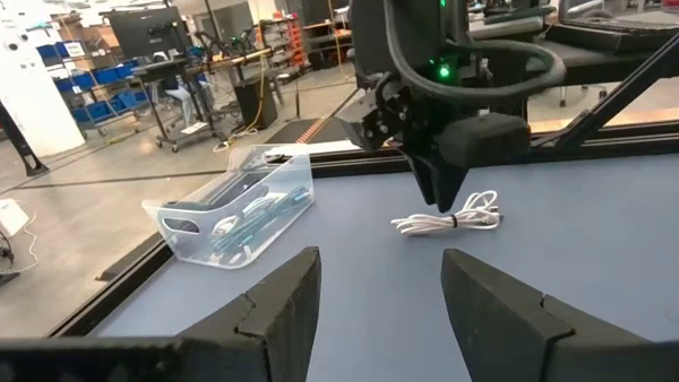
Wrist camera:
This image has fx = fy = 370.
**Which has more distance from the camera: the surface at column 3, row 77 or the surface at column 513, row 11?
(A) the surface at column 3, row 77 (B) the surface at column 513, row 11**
(A) the surface at column 3, row 77

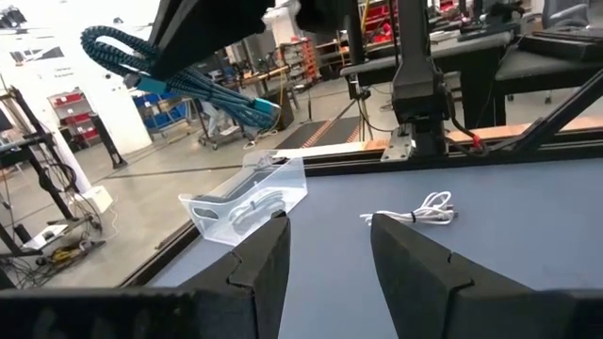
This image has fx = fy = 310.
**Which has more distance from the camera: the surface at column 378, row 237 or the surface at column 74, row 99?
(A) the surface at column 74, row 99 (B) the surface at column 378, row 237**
(A) the surface at column 74, row 99

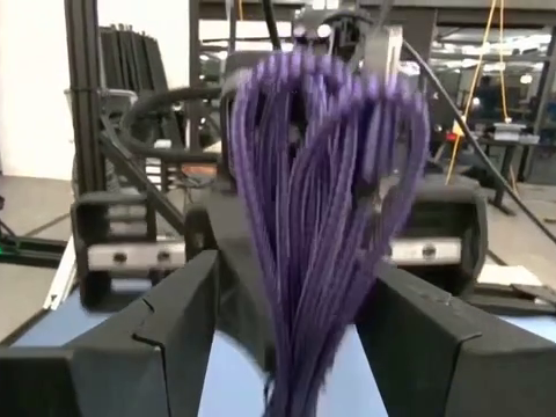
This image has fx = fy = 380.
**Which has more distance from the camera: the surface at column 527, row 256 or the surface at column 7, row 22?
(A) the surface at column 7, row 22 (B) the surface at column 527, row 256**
(A) the surface at column 7, row 22

